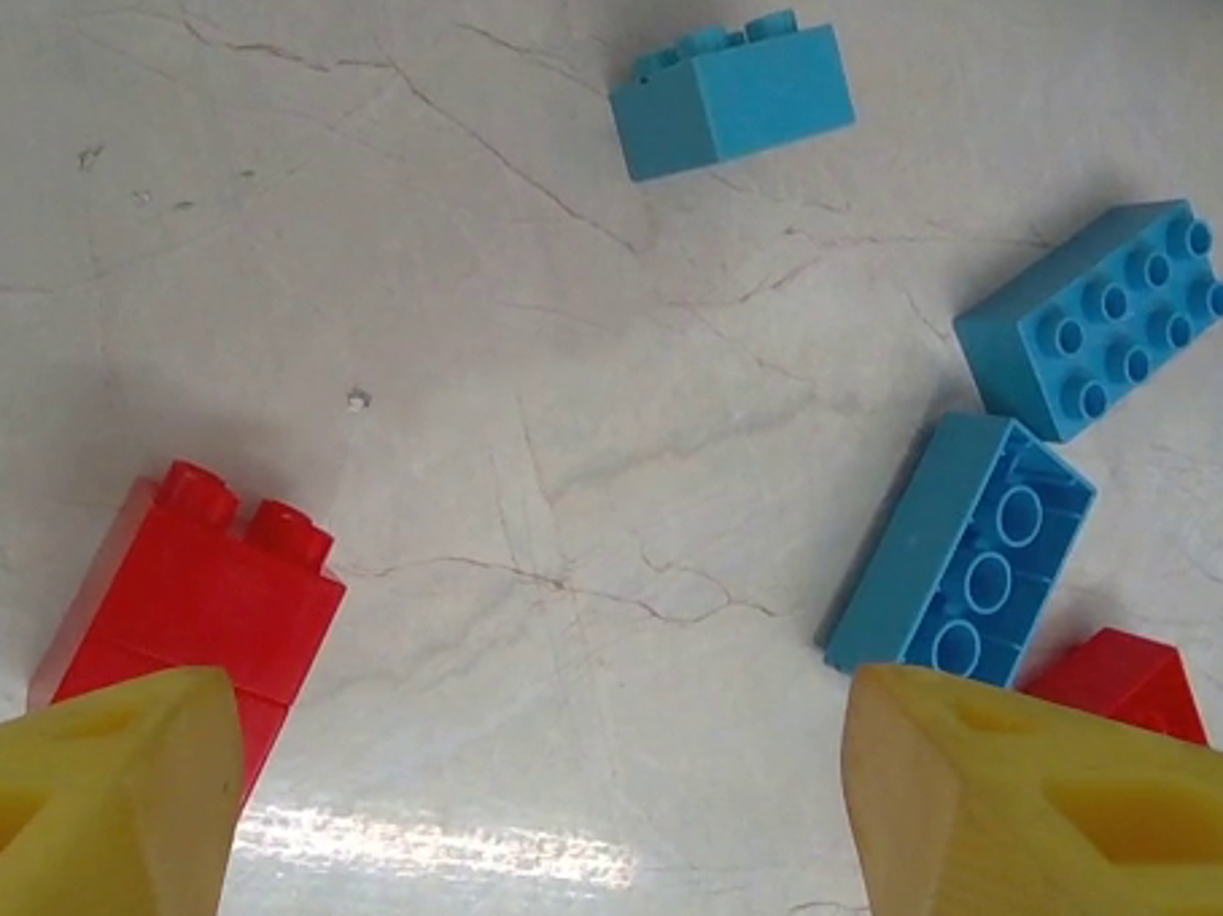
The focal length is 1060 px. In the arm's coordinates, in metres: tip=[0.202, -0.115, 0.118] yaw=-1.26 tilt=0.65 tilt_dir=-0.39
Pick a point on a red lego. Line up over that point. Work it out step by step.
Red lego: pixel (197, 607)
Going straight down, the gripper lands at: (327, 575)
Gap right in the picture ≈ -0.019 m
Gap up in the picture ≈ -0.003 m
Picture right, in the arm's axes = (cos(yaw), sin(yaw)) = (cos(-1.26), sin(-1.26)) = (0.306, -0.952)
Picture up, in the arm's axes = (-sin(yaw), cos(yaw)) = (0.952, 0.306)
Move = gap right * picture right + gap up * picture up = -0.019 * (0.306, -0.952) + (-0.003) * (0.952, 0.306) = (-0.009, 0.017) m
New position = tip + move = (0.202, -0.115) + (-0.009, 0.017) = (0.193, -0.098) m
Length of the move = sqrt((-0.009)^2 + 0.017^2) = 0.019 m
Lined up before the move (within 0.02 m)? 0.019 < 0.02, so yes
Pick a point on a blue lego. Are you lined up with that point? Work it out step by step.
Blue lego: pixel (960, 545)
Going straight down, the gripper lands at: (327, 575)
Gap right in the picture ≈ 0.141 m
Gap up in the picture ≈ -0.011 m (measured in the arm's xy plane; from this camera angle, the point appears above the landing spot)
Picture right, in the arm's axes = (cos(yaw), sin(yaw)) = (cos(-1.26), sin(-1.26)) = (0.306, -0.952)
Picture up, in the arm's axes = (-sin(yaw), cos(yaw)) = (0.952, 0.306)
Move = gap right * picture right + gap up * picture up = 0.141 * (0.306, -0.952) + (-0.011) * (0.952, 0.306) = (0.033, -0.138) m
New position = tip + move = (0.202, -0.115) + (0.033, -0.138) = (0.235, -0.253) m
Length of the move = sqrt(0.033^2 + (-0.138)^2) = 0.142 m
Lined up (within 0.02 m)? 0.142 >= 0.02, so no
